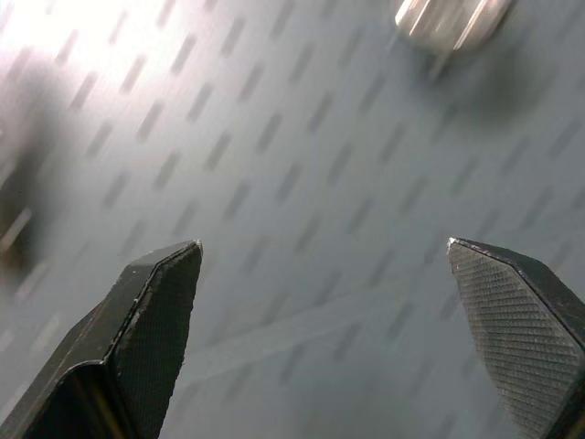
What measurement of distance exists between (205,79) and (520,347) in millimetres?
188

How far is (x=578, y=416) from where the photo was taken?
0.060m

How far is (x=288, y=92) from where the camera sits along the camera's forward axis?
0.192m

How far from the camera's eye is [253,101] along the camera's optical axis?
0.636 ft

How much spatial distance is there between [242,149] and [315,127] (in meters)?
0.040

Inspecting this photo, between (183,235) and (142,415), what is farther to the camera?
(183,235)

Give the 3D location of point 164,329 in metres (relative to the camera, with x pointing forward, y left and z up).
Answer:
(0.074, 0.026, -0.023)

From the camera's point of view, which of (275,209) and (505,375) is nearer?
(505,375)

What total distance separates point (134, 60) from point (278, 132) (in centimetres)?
9.4

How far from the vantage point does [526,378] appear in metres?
0.070

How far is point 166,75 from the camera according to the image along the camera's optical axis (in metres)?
0.200

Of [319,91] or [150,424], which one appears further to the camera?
[319,91]

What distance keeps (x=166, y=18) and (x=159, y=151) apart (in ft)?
0.255

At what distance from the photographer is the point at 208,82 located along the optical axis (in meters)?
0.197

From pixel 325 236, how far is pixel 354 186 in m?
0.029

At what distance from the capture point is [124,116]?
20.0 centimetres

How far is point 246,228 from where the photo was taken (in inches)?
7.31

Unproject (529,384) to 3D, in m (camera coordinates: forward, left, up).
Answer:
(0.069, -0.047, -0.032)

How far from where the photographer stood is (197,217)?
189 mm

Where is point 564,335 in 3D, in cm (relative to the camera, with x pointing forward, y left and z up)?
(6.0, -4.7, -1.9)

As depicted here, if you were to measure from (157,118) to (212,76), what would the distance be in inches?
1.51
